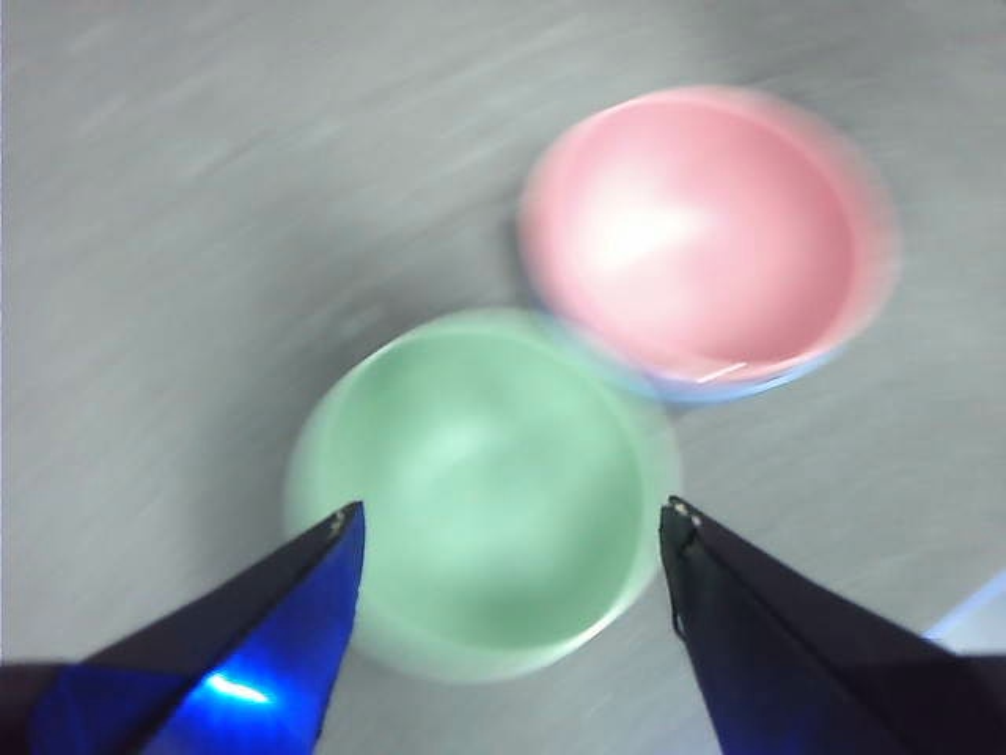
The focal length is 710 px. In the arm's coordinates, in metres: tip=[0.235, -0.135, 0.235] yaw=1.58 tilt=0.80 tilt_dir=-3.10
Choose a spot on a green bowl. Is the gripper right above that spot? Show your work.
Green bowl: pixel (511, 480)
Spot straight below the gripper: (534, 644)
Gap right in the picture: about -0.010 m
Gap up in the picture: about 0.077 m
Picture right, in the arm's axes = (cos(yaw), sin(yaw)) = (cos(1.58), sin(1.58)) = (-0.009, 1.000)
Picture up, in the arm's axes = (-sin(yaw), cos(yaw)) = (-1.000, -0.009)
Move = gap right * picture right + gap up * picture up = -0.010 * (-0.009, 1.000) + 0.077 * (-1.000, -0.009) = (-0.077, -0.011) m
Goal = tip + move = (0.235, -0.135) + (-0.077, -0.011) = (0.158, -0.146) m
Distance to move = sqrt((-0.077)^2 + (-0.011)^2) = 0.078 m
Lined up (within 0.02 m)? 0.078 >= 0.02, so no
